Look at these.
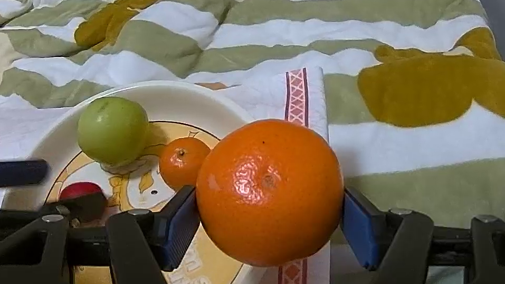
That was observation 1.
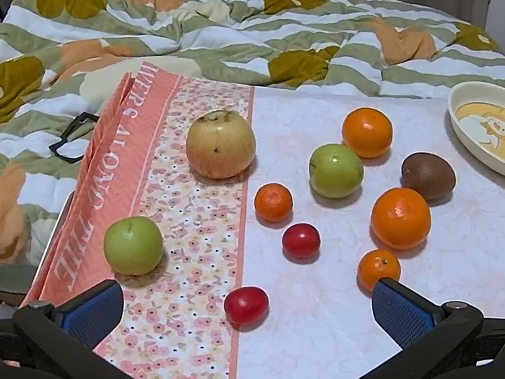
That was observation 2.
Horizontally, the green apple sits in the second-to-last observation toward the left.
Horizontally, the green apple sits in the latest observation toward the right.
